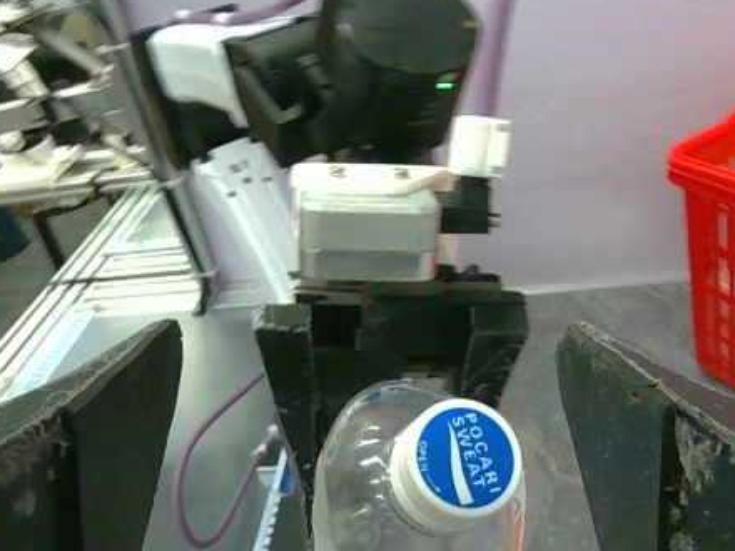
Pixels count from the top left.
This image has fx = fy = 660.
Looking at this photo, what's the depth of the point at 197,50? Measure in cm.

42.5 cm

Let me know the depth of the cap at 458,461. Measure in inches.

6.3 in

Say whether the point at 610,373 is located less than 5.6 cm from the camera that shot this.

no

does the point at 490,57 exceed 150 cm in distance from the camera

no

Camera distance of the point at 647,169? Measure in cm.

76.0 cm

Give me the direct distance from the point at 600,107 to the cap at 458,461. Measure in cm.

66.0 cm

